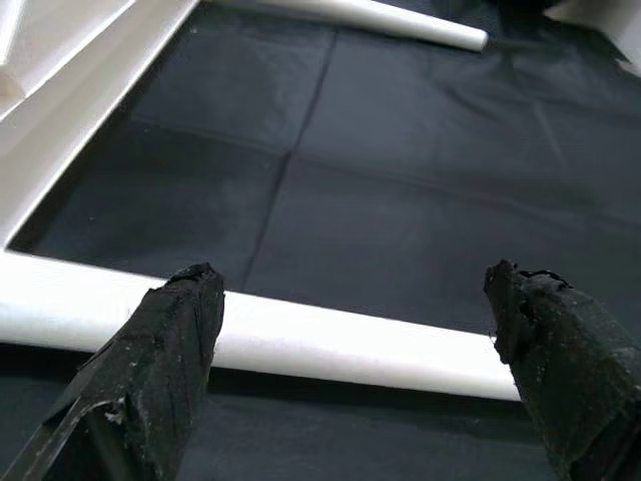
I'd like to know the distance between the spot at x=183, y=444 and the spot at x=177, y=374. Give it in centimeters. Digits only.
1.6
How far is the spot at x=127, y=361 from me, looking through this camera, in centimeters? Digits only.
6.3
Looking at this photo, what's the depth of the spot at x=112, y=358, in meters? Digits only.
0.064
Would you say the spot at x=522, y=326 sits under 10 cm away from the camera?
yes
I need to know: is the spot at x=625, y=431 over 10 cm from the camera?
no
